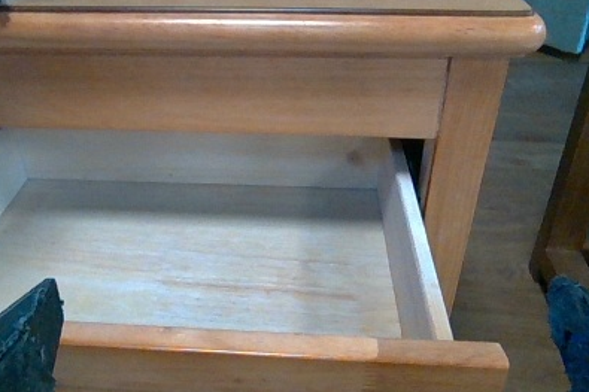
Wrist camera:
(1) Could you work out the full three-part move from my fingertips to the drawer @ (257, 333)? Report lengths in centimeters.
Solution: Left 0.4 cm, down 13.3 cm, forward 11.8 cm
